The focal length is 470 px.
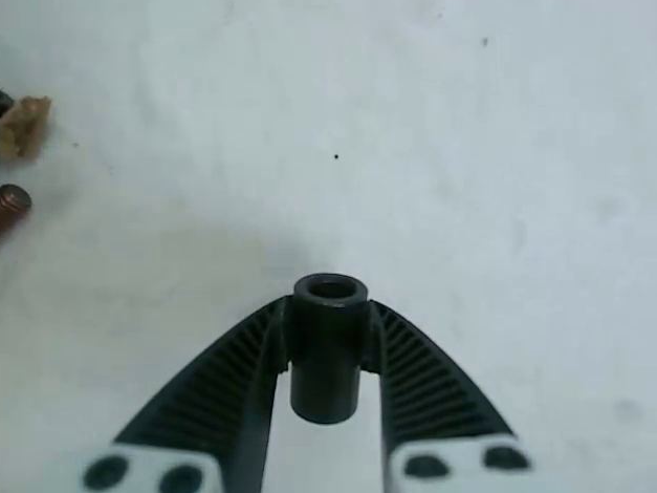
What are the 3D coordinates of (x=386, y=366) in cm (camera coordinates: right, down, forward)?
(1.3, 2.6, 10.4)

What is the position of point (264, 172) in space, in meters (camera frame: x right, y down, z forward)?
(-0.019, -0.021, 0.137)

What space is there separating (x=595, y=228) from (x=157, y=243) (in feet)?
0.43

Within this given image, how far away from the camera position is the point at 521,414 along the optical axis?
15.6 cm

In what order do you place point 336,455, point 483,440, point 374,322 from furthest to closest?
point 336,455
point 374,322
point 483,440

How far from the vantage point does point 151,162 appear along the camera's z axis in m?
0.14

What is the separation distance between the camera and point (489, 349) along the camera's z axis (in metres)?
0.15

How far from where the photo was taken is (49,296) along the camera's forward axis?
0.479 feet

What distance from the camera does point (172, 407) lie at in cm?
9.1

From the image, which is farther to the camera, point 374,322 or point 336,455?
point 336,455

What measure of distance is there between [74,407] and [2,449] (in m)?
0.03

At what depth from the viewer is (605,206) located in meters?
0.14

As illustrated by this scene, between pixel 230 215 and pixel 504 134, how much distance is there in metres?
0.08

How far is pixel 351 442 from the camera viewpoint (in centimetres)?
15.8

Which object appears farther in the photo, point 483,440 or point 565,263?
point 565,263

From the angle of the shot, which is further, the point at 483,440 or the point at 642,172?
the point at 642,172

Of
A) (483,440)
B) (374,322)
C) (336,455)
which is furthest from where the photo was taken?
(336,455)

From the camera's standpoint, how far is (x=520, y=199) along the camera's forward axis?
0.457 ft

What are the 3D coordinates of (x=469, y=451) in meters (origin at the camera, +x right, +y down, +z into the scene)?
(0.023, 0.033, 0.076)

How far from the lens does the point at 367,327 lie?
0.12 m

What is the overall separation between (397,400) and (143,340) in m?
0.09

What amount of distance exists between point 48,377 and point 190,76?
0.10 m

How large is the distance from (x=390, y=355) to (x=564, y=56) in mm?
95
